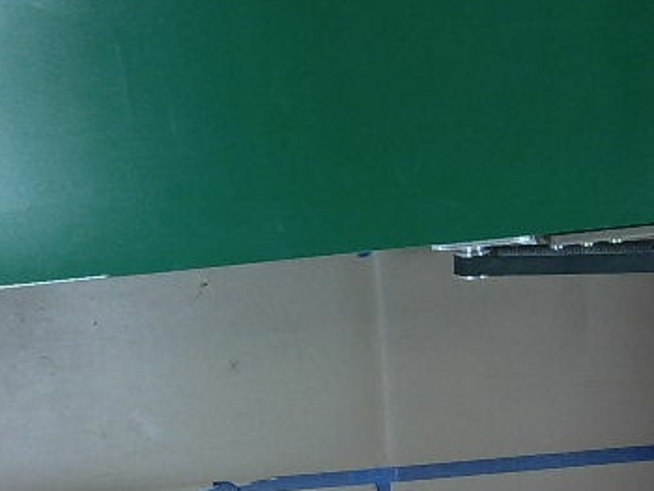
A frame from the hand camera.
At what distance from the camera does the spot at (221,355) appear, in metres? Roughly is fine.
0.50 m
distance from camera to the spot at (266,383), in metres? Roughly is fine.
0.51 m
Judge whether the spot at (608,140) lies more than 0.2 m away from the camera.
yes
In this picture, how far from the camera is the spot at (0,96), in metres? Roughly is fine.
0.39 m
